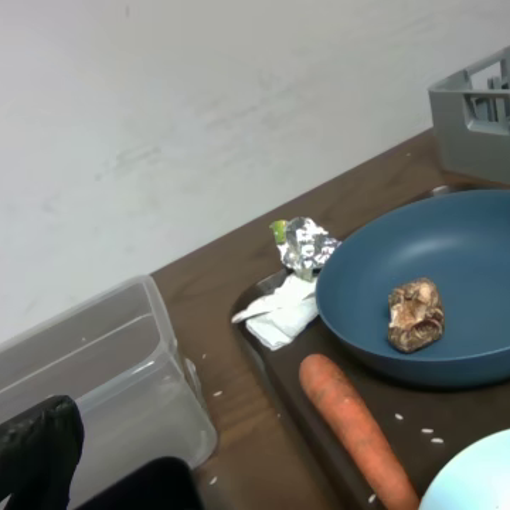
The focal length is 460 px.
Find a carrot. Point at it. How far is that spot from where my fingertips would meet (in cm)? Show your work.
Where the fingertips would meet: pixel (295, 418), depth ≈ 9.5 cm
Carrot: pixel (327, 387), depth ≈ 29.6 cm
Forward = object depth - fingertip depth = 29.6 - 9.5 = 20.1 cm
Right of the fingertips ≈ 1.9 cm
Down from the fingertips ≈ 5.1 cm
Straight-line distance = sqrt(forward^2 + right^2 + down^2) = sqrt(20.1^2 + 1.9^2 + 5.1^2) = 20.8 cm
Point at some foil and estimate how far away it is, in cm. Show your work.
Pixel: (305, 242)
Edge pixels: (283, 262), (315, 223)
Span in pixels = sqrt((315 - 283)^2 + (262 - 223)^2) = 50 px
Real span ≈ 5.4 cm
Depth = focal length * real span / span in pixels = 460 * 5.4 / 50 = 49.7 cm
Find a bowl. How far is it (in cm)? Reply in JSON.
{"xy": [506, 247], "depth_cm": 38.0}
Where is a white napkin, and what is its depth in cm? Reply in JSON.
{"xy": [279, 313], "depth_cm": 40.5}
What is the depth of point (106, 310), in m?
0.36
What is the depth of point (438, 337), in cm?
32.7
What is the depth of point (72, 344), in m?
0.36
